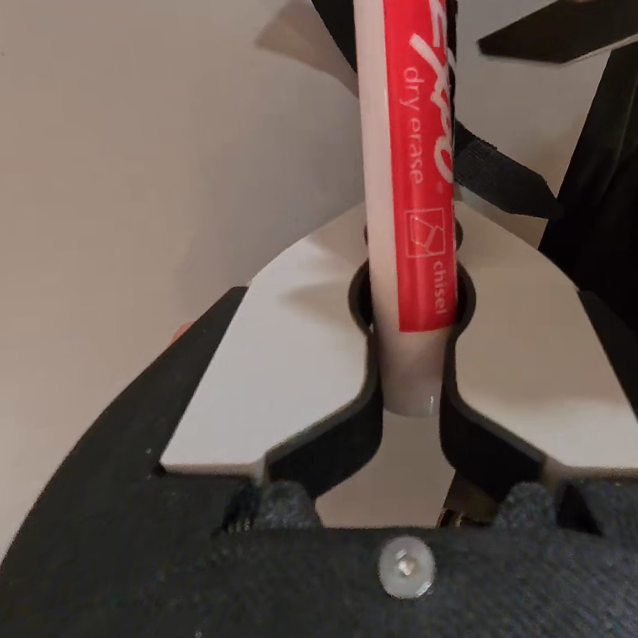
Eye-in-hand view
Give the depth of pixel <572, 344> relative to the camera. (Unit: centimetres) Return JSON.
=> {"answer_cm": 7.6}
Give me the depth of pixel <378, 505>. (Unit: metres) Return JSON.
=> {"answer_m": 0.225}
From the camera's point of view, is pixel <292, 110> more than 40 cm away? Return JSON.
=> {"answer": false}
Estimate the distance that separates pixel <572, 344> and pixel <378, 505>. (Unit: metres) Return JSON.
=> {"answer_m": 0.167}
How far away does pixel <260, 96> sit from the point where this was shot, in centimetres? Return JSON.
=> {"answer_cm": 17.6}
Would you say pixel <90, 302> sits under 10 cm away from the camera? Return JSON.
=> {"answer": false}
